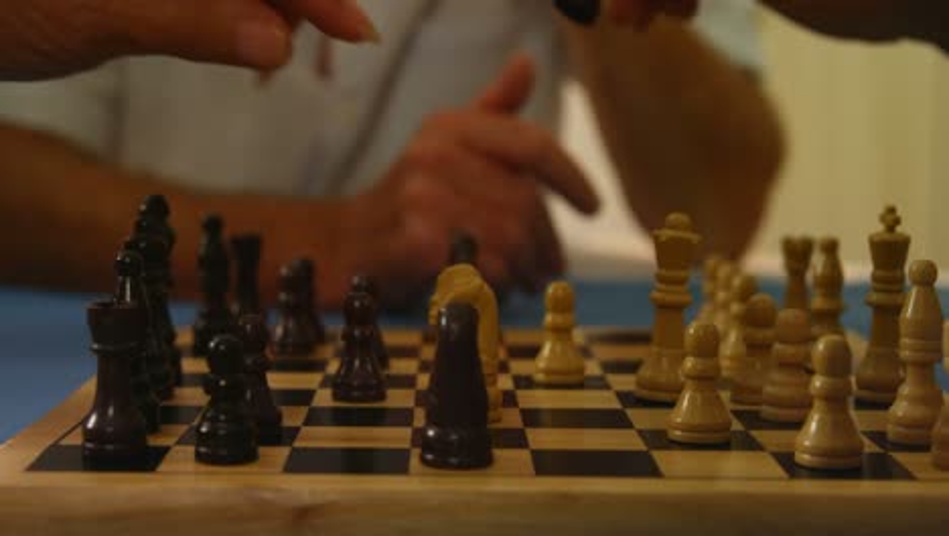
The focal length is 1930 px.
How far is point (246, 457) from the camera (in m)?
0.646
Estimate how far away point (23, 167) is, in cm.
105.9
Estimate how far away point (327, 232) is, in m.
1.038
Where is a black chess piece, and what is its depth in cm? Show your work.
Pixel: (151, 340)
Opposite edges: (128, 250), (153, 433)
Span in pixels = √((153 − 128)² + (433 − 250)²) = 185 px
Physical span ≈ 6.6 cm
Distance = focal length × physical span ÷ span in pixels = 1930 × 6.6 ÷ 185 = 68.9 cm
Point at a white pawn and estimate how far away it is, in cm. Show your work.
Pixel: (830, 411)
Opposite edges: (828, 467), (832, 336)
Span in pixels = √((832 − 828)² + (467 − 336)²) = 131 px
Physical span ≈ 4.5 cm
Distance = focal length × physical span ÷ span in pixels = 1930 × 4.5 ÷ 131 = 66.3 cm
